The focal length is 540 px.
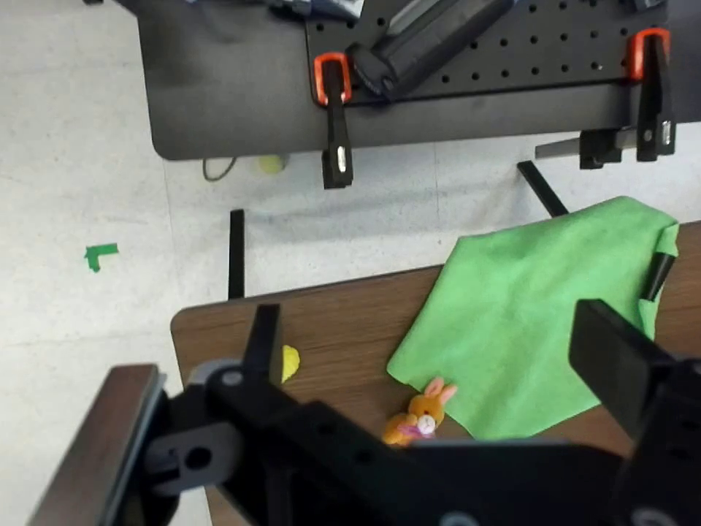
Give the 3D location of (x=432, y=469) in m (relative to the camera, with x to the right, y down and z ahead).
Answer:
(0.013, 0.033, 0.087)

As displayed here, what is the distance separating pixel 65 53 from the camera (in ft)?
3.862

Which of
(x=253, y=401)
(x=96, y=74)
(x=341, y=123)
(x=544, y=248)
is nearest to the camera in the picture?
(x=253, y=401)

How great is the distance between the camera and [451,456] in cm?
9.5

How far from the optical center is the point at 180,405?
4.52 inches

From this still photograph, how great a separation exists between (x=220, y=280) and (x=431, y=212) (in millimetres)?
528

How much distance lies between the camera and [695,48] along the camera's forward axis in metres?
0.506

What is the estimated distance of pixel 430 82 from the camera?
472 mm

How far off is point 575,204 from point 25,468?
1495 mm

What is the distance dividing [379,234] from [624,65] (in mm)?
826

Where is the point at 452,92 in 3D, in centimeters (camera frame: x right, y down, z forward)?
(9.0, -15.1, 47.8)

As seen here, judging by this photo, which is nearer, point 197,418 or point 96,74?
point 197,418

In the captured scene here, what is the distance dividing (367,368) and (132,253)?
87.5cm

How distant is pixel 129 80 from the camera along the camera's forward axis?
119.3 centimetres

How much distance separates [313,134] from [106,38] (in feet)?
3.050

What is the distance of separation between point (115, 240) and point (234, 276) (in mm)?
381

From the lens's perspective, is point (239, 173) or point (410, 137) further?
point (239, 173)

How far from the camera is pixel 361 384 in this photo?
0.565m

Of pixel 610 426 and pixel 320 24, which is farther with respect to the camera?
pixel 610 426

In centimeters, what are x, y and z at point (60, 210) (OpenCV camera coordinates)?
(-67.0, -12.2, 122.5)

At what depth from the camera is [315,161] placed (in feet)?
4.094

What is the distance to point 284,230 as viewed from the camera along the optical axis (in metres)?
1.268

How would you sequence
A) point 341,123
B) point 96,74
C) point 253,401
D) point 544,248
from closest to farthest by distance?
point 253,401
point 341,123
point 544,248
point 96,74
